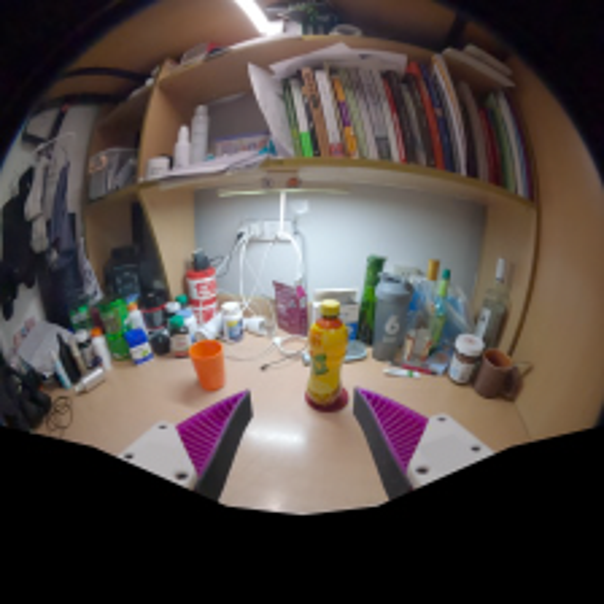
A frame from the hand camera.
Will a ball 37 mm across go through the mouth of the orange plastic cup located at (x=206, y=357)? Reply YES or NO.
YES.
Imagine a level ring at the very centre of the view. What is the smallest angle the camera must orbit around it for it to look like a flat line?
21°.
